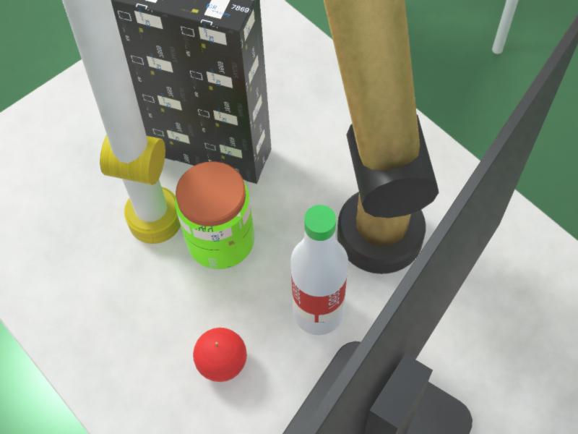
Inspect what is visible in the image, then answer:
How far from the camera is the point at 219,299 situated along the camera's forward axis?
980mm

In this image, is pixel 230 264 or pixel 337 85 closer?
pixel 230 264

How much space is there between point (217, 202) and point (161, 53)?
0.172m

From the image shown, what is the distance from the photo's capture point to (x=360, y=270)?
3.260 ft

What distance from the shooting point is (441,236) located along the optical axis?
0.504 metres

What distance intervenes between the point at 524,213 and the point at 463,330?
0.591ft

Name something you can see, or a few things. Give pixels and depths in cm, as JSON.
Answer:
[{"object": "bottle", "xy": [318, 274], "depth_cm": 82.1}]

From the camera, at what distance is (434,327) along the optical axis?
2.626 ft

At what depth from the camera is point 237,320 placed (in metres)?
0.966

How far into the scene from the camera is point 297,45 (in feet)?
3.822

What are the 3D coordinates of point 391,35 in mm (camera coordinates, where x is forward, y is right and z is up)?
(644, 81, 143)

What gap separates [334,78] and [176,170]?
0.257m

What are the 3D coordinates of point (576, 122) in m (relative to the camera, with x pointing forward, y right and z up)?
(2.112, 0.747, 0.245)

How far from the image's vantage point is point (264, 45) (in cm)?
116.6

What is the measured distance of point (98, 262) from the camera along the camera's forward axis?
1007 millimetres

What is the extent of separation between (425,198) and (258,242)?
0.815 feet

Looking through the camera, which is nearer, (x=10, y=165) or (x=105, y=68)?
(x=105, y=68)
